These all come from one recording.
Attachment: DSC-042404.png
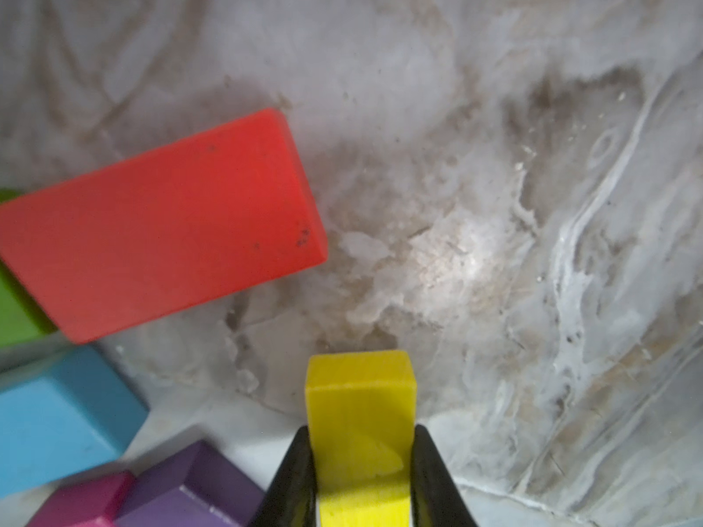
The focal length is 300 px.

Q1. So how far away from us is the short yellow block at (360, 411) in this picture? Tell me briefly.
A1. Estimated at 7.7 centimetres.

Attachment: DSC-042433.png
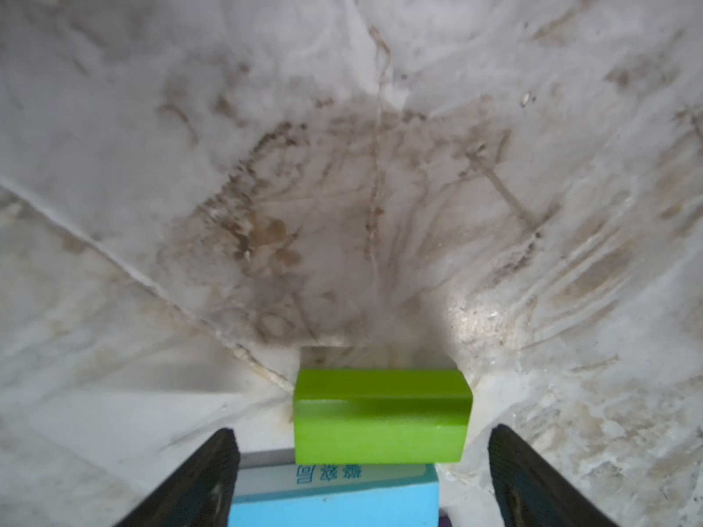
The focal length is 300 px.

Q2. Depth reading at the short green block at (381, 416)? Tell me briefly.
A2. Estimated at 9.7 centimetres.

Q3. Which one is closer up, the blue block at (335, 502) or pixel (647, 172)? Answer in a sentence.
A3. Pixel (647, 172) is closer.

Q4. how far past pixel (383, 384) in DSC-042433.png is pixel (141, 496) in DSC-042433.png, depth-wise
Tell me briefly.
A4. 2.8 centimetres, approximately.

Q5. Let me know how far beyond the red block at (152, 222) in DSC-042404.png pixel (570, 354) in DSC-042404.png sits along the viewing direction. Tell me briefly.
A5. Around 3.6 centimetres deeper.

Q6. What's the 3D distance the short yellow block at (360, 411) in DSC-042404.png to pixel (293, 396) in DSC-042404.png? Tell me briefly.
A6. About 2.8 centimetres, straight-line.

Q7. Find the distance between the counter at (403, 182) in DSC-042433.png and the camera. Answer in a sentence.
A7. The camera is 8.8 centimetres from the counter at (403, 182) in DSC-042433.png.

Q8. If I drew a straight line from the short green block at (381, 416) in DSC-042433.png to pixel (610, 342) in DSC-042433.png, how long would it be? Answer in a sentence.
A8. I'd say 9.1 centimetres.

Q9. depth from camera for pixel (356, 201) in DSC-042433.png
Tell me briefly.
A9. Looks like 9.0 centimetres.

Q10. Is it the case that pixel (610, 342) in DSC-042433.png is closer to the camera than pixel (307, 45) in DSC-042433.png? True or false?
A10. False.

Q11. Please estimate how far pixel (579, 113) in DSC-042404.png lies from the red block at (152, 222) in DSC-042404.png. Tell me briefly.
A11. Straight line: 9.8 centimetres.

